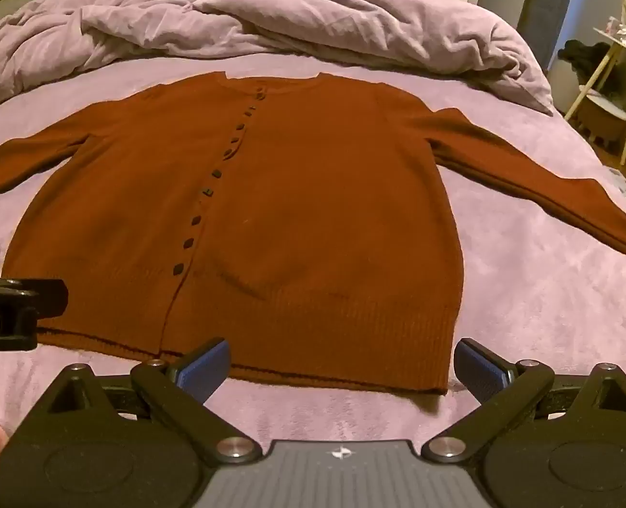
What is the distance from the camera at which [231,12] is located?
26.45 inches

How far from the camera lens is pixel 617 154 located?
1.632 meters

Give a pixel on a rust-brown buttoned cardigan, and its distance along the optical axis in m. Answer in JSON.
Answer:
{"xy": [288, 221], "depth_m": 0.328}

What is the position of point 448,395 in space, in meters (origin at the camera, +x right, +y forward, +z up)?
(0.096, 0.232, -0.102)

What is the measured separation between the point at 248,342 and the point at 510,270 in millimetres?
242

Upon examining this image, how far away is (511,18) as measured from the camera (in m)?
2.829

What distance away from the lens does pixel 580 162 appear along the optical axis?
46.5 centimetres

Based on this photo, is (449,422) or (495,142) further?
(495,142)

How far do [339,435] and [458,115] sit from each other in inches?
17.89

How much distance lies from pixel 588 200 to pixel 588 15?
110.46 inches

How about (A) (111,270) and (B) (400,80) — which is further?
(B) (400,80)

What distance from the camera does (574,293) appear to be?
0.921 feet

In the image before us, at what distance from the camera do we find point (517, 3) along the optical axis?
2688 mm

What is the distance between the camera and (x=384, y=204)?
347 millimetres

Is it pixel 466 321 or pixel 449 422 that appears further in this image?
pixel 466 321

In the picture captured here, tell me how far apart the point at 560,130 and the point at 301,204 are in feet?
1.811

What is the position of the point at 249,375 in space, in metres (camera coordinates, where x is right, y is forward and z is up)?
(-0.046, 0.242, -0.085)

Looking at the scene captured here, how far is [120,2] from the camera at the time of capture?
0.827 m
